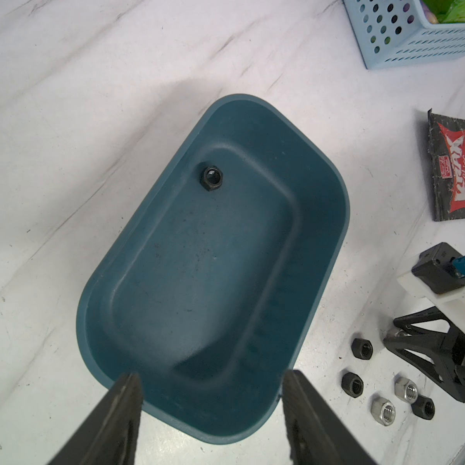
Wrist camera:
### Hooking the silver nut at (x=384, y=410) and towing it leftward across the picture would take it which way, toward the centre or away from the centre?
toward the centre

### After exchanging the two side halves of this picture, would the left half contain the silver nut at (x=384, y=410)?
yes

